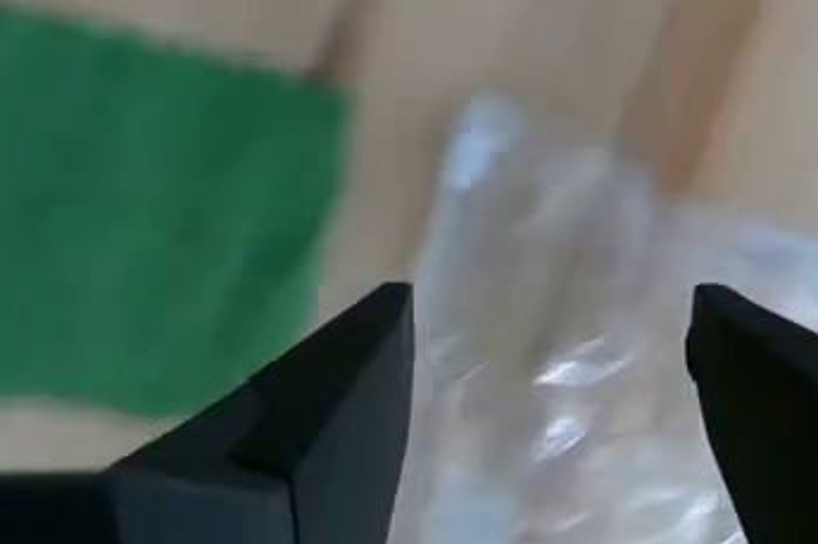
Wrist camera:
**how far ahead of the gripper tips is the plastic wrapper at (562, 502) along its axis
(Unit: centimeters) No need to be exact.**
around 9cm

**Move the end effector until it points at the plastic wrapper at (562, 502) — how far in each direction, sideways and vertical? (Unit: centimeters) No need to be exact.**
1cm to the right; 12cm down

